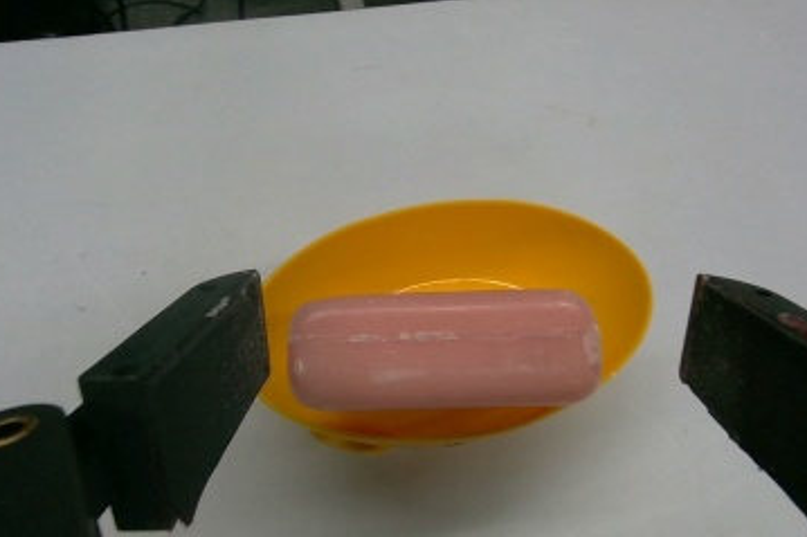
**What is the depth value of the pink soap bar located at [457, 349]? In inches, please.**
4.6 inches

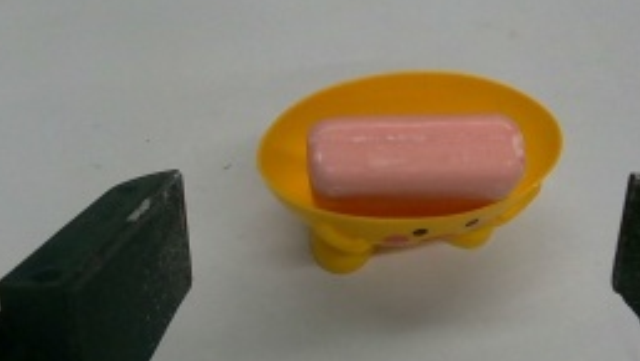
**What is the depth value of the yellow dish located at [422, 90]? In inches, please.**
9.6 inches

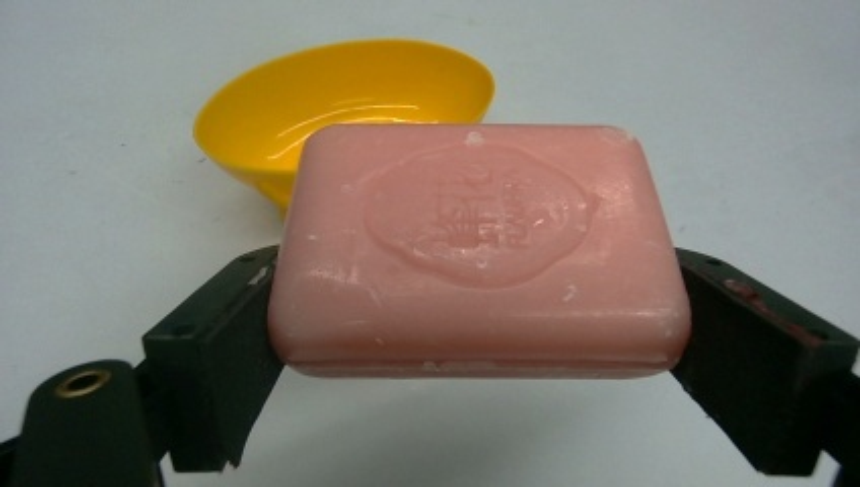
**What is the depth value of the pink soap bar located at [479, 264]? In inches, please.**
3.0 inches

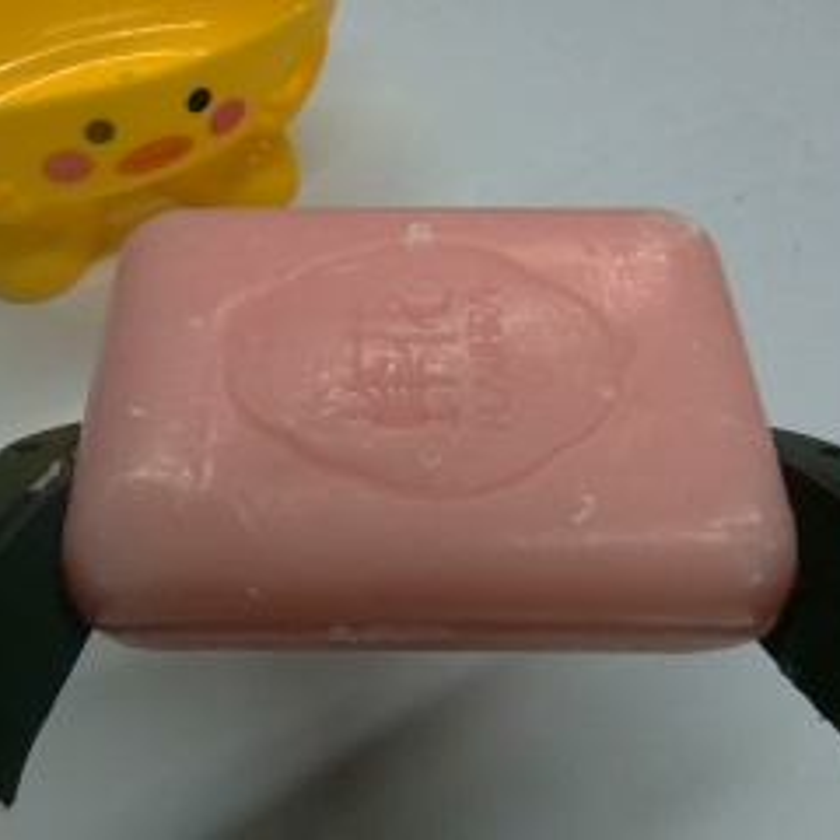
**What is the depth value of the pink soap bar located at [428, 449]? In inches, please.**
3.0 inches

